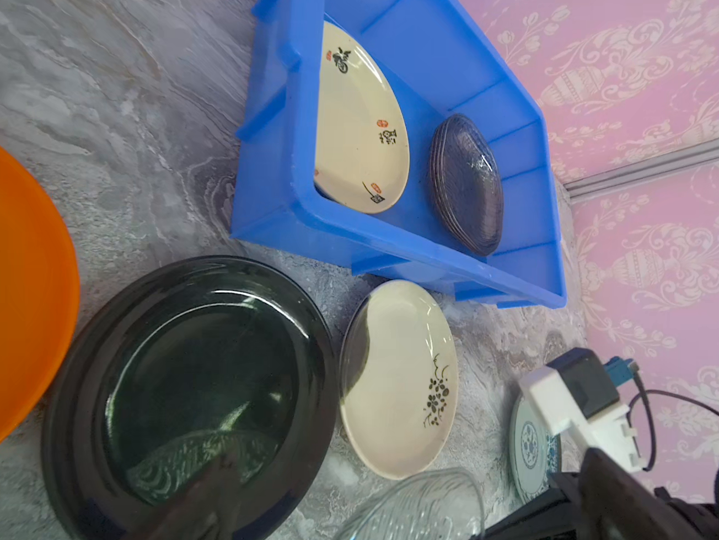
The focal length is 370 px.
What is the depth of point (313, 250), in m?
0.257
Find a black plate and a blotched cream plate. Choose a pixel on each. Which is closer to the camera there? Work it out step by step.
Black plate: pixel (202, 363), depth: about 20.6 cm
Blotched cream plate: pixel (364, 144), depth: about 33.9 cm
Compare the depths: 20.6 < 33.9
Closer: black plate
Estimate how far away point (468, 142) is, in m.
0.458
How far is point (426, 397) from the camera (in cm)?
35.4
